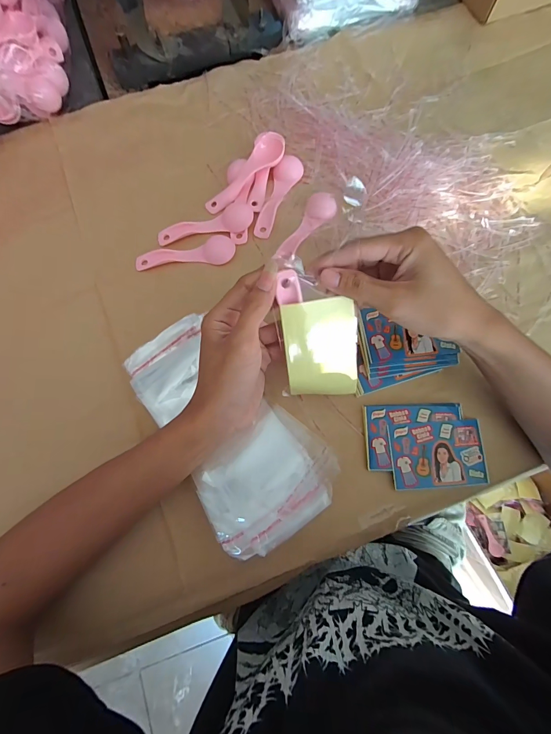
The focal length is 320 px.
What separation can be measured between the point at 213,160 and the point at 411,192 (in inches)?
9.63

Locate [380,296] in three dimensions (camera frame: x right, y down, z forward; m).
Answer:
(0.079, -0.053, 0.242)

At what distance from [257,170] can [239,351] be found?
0.266 meters

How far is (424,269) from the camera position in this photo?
23.1 centimetres

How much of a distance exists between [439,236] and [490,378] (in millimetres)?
176

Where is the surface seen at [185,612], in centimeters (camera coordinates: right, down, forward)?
(-8.1, 22.2, 29.3)

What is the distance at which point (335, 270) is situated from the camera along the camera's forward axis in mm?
247

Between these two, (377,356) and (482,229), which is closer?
(377,356)

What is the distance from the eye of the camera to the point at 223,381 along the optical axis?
0.237 m

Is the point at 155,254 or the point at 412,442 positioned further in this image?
the point at 155,254

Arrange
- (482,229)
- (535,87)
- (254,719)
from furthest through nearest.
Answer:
(535,87)
(482,229)
(254,719)

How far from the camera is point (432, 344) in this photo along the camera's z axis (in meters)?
0.319

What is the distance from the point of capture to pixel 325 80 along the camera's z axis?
1.434ft

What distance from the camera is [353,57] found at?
450 millimetres

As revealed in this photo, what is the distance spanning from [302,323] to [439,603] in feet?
0.912

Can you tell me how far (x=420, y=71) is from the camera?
1.430 feet

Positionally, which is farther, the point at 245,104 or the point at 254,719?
the point at 245,104

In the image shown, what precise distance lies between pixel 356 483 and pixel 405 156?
14.06 inches

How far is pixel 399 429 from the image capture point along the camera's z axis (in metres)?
0.311

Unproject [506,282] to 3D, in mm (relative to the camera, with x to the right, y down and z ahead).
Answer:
(250, -91, 351)

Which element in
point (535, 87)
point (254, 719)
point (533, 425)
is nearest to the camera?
point (254, 719)

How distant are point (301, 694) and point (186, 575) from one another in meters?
0.126

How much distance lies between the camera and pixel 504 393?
0.282 m
